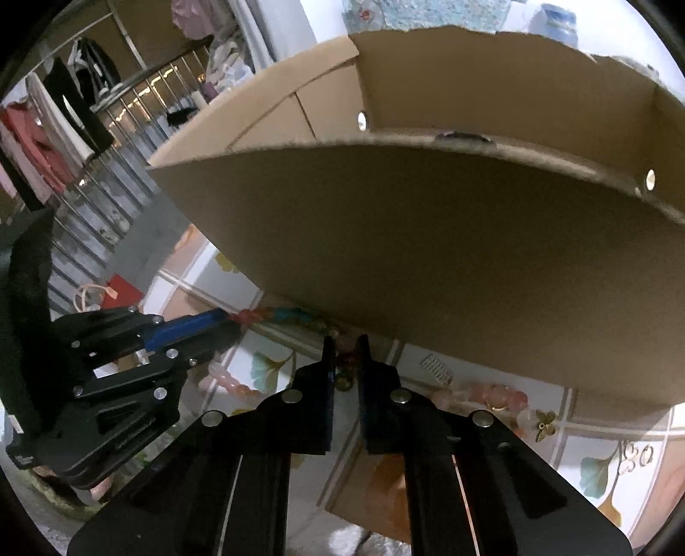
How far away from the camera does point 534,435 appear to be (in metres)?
0.079

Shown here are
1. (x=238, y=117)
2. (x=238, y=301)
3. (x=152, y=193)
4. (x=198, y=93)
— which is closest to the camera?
(x=238, y=117)

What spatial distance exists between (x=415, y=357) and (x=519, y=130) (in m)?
0.213

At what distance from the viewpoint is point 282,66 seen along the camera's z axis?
4.85 inches

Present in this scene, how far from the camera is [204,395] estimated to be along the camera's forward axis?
0.129 m

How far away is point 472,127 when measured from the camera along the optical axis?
0.617ft

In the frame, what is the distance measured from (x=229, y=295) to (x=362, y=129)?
0.189 m

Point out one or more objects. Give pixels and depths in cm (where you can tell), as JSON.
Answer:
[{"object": "strand", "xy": [291, 316]}, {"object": "box", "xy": [428, 239]}, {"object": "gold butterfly charm", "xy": [545, 424], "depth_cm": 7.9}, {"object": "pink bead bracelet", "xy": [497, 396]}]

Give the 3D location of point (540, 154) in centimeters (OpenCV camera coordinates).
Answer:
(15.9, -10.6, 15.7)

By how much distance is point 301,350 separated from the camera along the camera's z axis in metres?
0.130

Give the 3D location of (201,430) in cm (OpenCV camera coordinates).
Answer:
(-4.5, 4.5, 6.1)

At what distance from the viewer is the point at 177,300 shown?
174 millimetres

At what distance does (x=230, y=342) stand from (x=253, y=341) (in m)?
0.015

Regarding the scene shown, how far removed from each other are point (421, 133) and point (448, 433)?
23.1cm

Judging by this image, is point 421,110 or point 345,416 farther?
point 421,110

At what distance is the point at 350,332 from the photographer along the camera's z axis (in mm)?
134

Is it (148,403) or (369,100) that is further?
(369,100)

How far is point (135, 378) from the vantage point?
0.089 meters
